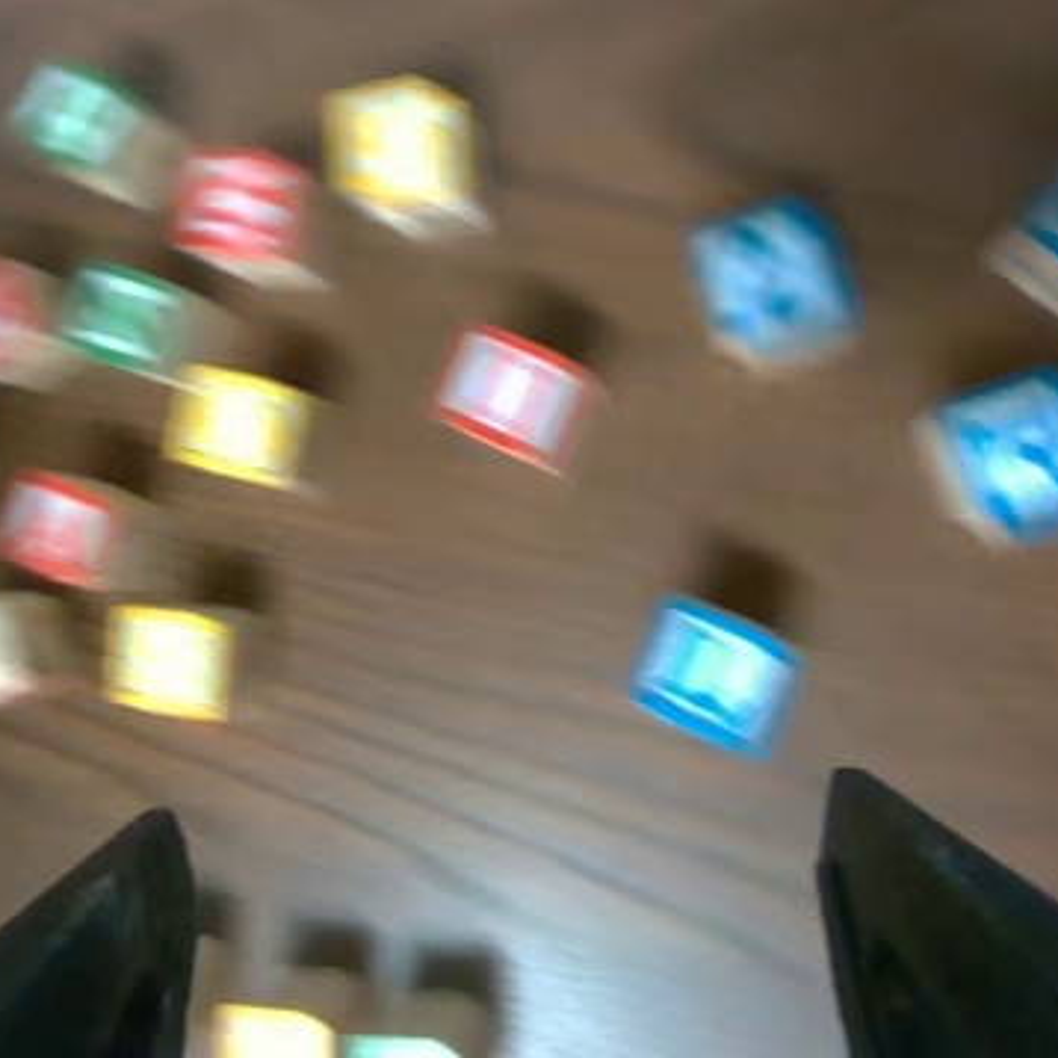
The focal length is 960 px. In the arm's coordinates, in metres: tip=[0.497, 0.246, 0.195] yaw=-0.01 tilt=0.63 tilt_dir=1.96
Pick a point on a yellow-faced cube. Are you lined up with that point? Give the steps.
Yellow-faced cube: at (240, 412)
Spot straight below the gripper: (659, 734)
Offset right in the picture ~ -0.117 m
Offset up in the picture ~ 0.093 m
Picture right, in the arm's axes = (cos(yaw), sin(yaw)) = (cos(-0.01), sin(-0.01)) = (1.000, -0.010)
Picture up, in the arm's axes = (-sin(yaw), cos(yaw)) = (0.010, 1.000)
Move = offset right * picture right + offset up * picture up = -0.117 * (1.000, -0.010) + 0.093 * (0.010, 1.000) = (-0.116, 0.094) m
Goal = tip + move = (0.497, 0.246) + (-0.116, 0.094) = (0.381, 0.340) m
Distance to move = sqrt((-0.116)**2 + 0.094**2) = 0.149 m
Lined up (within 0.02 m)? 0.149 >= 0.02, so no
